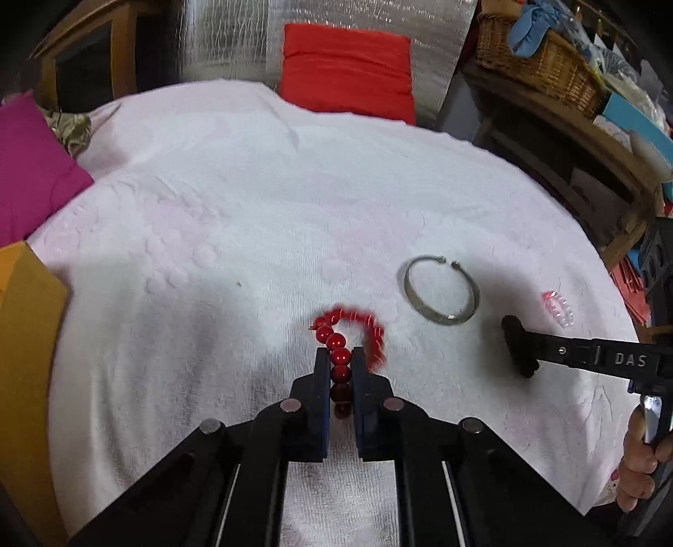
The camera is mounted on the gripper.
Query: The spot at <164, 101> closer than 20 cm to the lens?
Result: nope
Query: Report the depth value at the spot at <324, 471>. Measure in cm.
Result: Roughly 10.4 cm from the viewpoint.
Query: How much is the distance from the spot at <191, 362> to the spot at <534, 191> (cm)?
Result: It's about 65.5 cm.
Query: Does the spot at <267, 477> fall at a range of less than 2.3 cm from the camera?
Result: nope
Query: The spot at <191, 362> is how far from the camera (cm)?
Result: It's 12.8 cm away.
